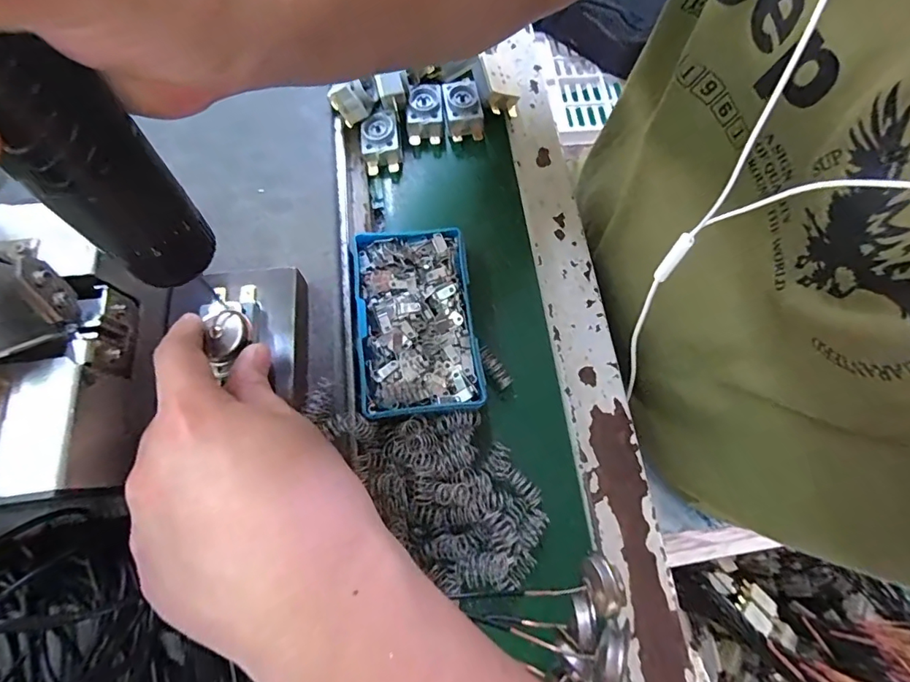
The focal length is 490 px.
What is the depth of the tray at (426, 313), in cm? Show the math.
Edges: (418, 232), (418, 416)
Actual span ≈ 11.6 cm
Span in pixels = 416 - 232 = 184 px
Distance from the camera = focal length · actual span / span in pixels = 490 · 11.6 / 184 = 30.9 cm
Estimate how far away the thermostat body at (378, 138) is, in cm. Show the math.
Edges: (380, 109), (390, 172)
Actual span ≈ 4.7 cm
Span in pixels = √((390 - 380)² + (172 - 109)²) = 64 px
Distance from the camera = focal length · actual span / span in pixels = 490 · 4.7 / 64 = 36.0 cm
